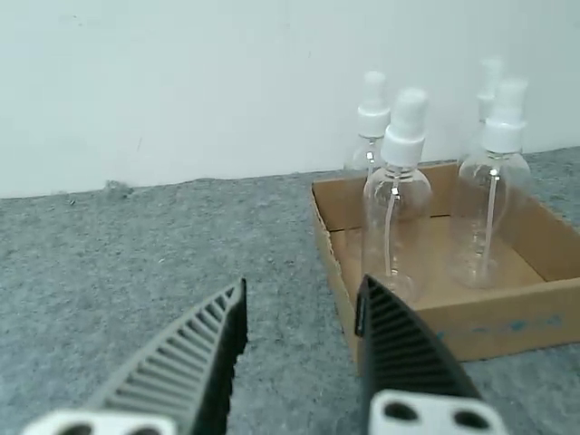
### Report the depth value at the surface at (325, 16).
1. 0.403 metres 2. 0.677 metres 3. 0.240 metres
1

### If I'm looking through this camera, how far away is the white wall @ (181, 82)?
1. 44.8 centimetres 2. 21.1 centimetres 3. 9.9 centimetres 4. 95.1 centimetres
1

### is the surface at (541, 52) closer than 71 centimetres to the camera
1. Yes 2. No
1

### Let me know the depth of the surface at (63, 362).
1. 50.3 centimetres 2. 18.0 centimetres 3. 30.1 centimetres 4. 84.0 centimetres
3

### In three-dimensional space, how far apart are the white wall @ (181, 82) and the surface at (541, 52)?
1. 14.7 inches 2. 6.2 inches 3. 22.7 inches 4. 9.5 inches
1

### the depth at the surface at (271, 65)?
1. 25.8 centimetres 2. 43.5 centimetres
2

